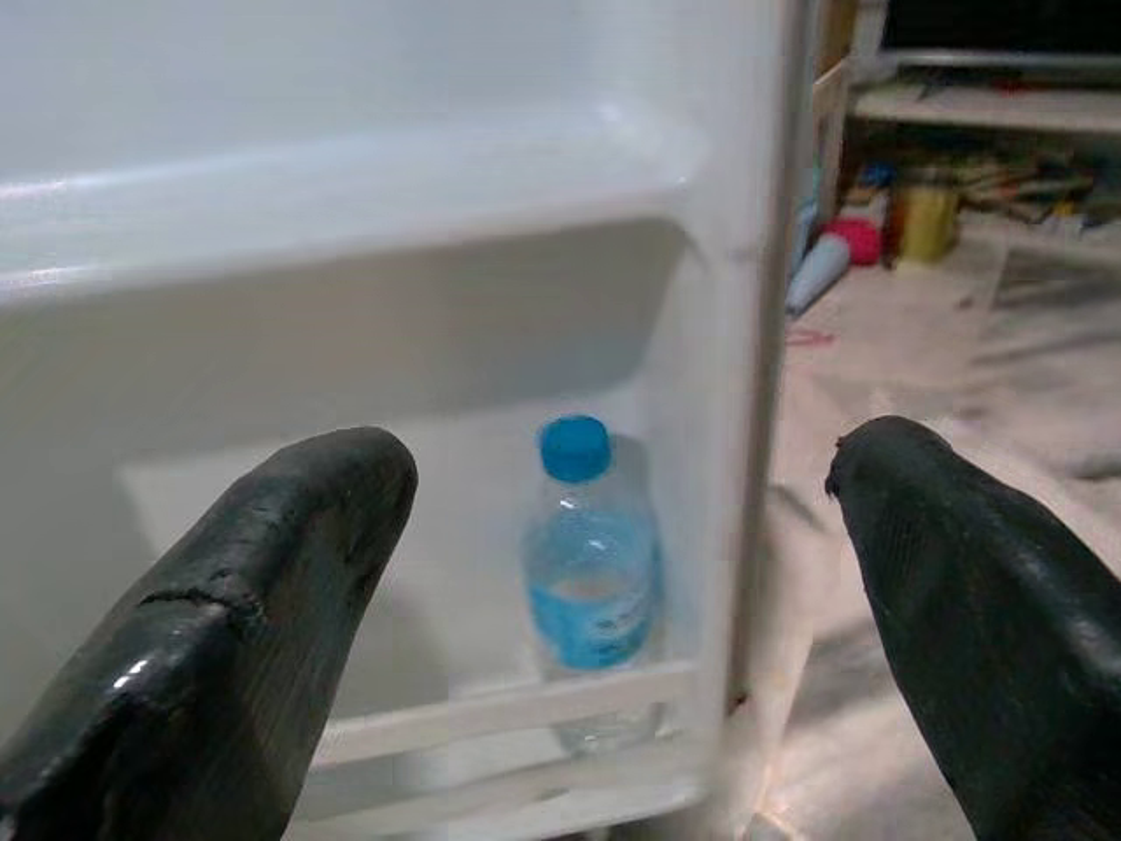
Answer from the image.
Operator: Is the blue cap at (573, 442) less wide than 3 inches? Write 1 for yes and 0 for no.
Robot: 1
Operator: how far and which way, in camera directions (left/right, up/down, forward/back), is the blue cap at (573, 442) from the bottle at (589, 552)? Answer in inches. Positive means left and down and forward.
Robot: [0, -2, -1]
